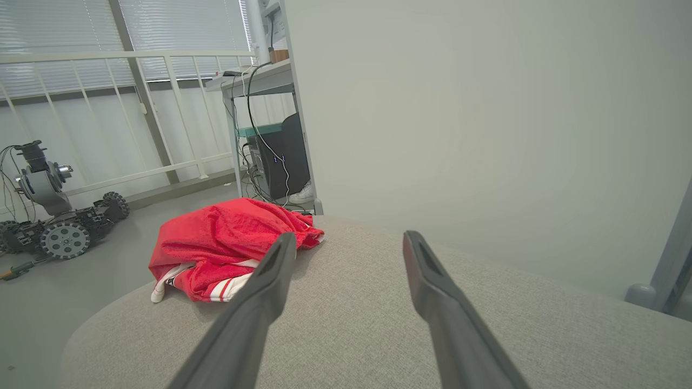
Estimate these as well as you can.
**Question:** Need depth of the surface at 84,242 from the camera. Reply in plain English.
**Answer:** Maybe 1512 millimetres.

**Question:** what is distance between the surface at 60,256 and the surface at 614,308
Reply in plain English.
**Answer:** 2282 millimetres or so.

**Question:** Is the surface at 60,256 less than 1000 millimetres from the camera?
**Answer:** nope

**Question:** What is the Euclidean distance between the surface at 371,332 and the surface at 84,242? Reply in plain English.
**Answer:** My estimate is 1997 millimetres.

**Question:** In this picture, how far from the camera is the surface at 163,315? Reply in plain English.
**Answer:** Approximately 346 millimetres.

